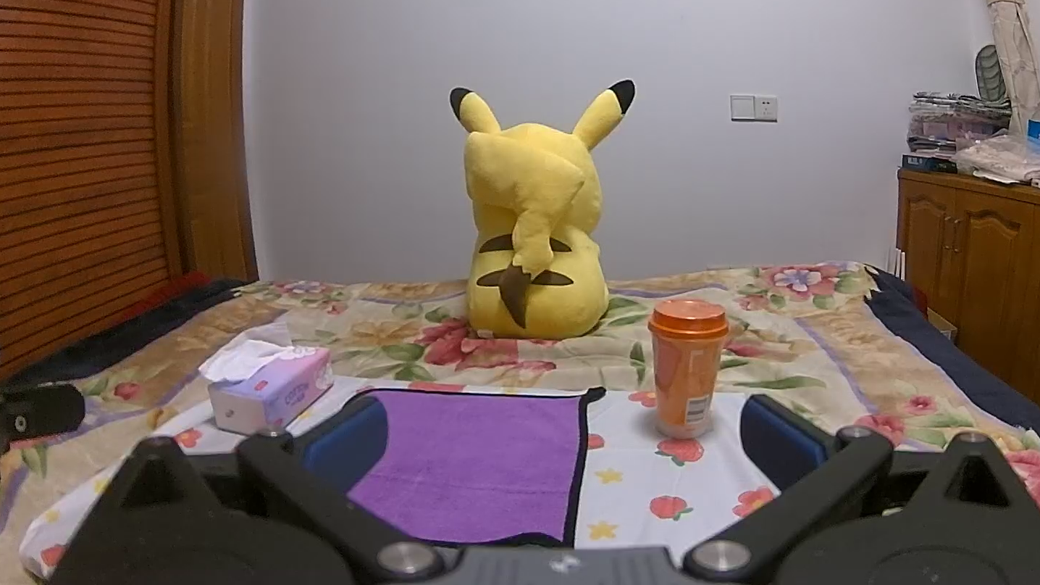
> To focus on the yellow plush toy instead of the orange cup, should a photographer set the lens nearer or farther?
farther
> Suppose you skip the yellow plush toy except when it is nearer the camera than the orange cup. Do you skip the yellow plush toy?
yes
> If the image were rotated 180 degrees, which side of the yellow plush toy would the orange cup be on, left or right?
left
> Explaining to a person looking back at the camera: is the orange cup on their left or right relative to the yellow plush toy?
left
